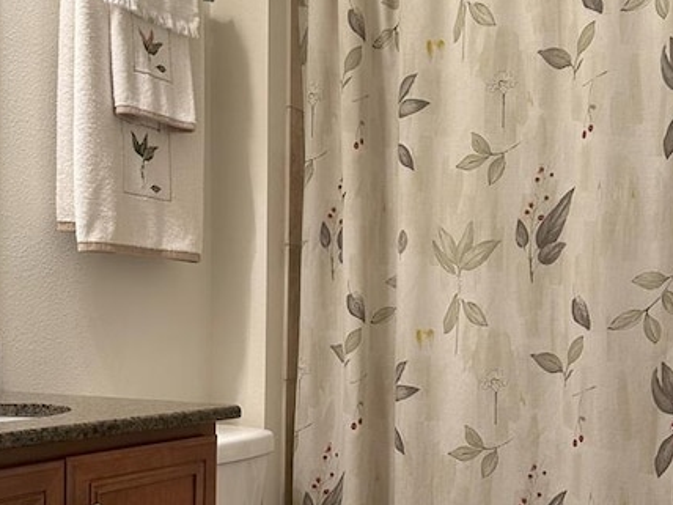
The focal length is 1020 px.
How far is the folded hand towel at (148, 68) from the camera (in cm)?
198.6
